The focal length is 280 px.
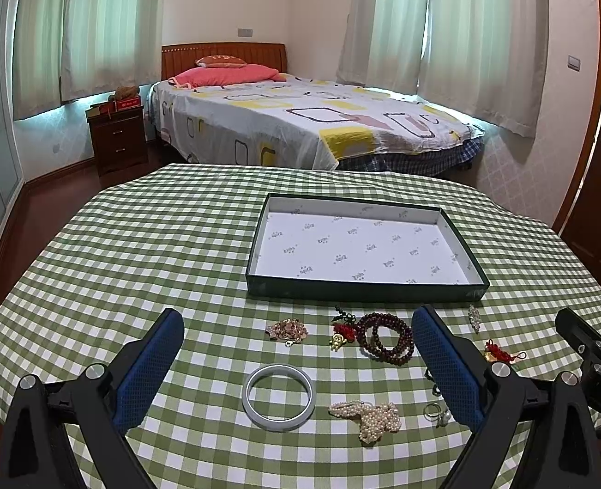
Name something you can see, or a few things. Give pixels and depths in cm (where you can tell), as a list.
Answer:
- empty dark green box (366, 291): 33.2 cm
- bed (304, 117): 87.5 cm
- dark wooden bead bracelet (387, 337)
- nightstand (117, 140): 169.8 cm
- green-checked tablecloth (184, 246): 40.9 cm
- white bangle (279, 397)

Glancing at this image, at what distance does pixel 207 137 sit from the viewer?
1206 mm

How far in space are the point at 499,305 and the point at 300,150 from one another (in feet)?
2.114

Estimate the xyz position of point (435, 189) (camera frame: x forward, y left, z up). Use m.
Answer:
(0.688, -0.362, 0.143)

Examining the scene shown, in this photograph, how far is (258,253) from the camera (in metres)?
0.395

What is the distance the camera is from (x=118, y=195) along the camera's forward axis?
0.525m

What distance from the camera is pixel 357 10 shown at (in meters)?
1.644

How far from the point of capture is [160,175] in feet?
2.141

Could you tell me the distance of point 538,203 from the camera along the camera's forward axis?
4.394 feet

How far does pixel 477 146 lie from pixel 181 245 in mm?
1664

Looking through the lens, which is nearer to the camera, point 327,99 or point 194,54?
point 327,99

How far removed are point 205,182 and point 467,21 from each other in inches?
73.70

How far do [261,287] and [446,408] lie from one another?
0.251 m

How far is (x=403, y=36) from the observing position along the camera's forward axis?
150.9cm

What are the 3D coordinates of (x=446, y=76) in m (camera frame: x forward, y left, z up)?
(1.444, -0.967, 1.095)

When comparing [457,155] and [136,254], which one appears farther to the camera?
[457,155]

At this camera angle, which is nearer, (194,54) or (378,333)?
(378,333)

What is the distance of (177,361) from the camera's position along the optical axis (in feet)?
0.842
